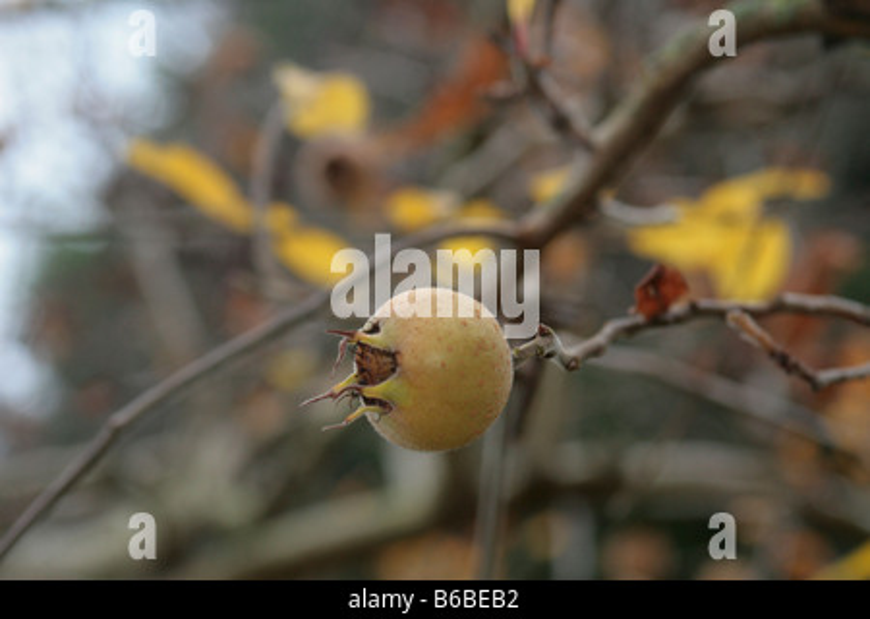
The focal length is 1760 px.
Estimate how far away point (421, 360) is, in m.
0.291
